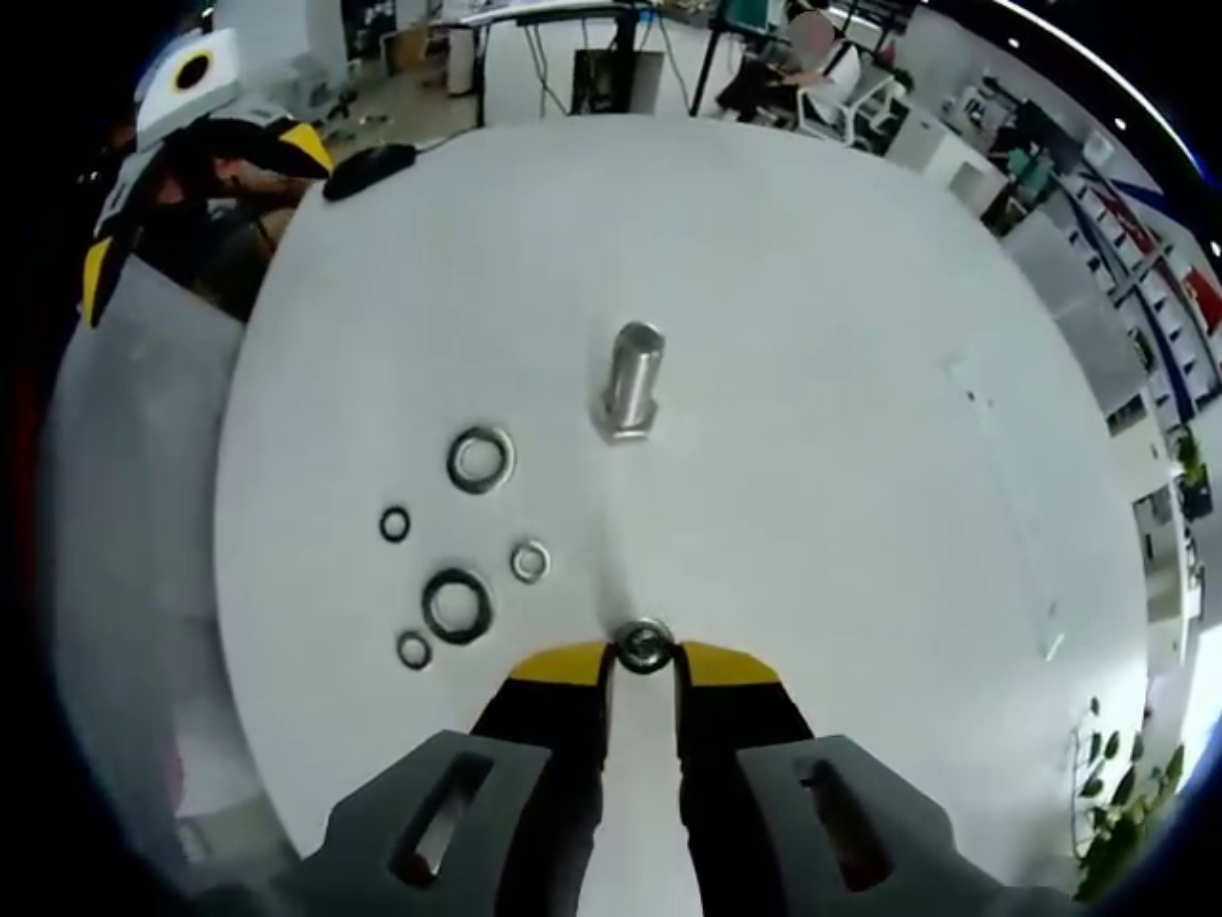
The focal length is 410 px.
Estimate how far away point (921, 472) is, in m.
0.221
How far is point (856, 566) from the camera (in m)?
0.192
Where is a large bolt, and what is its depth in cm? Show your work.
Position in the image: (634, 377)
Edge pixels: (607, 377), (654, 385)
Span in pixels = √((654 - 607)² + (385 - 377)²) = 48 px
True span ≈ 2.0 cm
Depth = focal length × true span / span in pixels = 410 × 2.0 / 48 = 17.1 cm
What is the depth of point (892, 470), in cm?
21.8
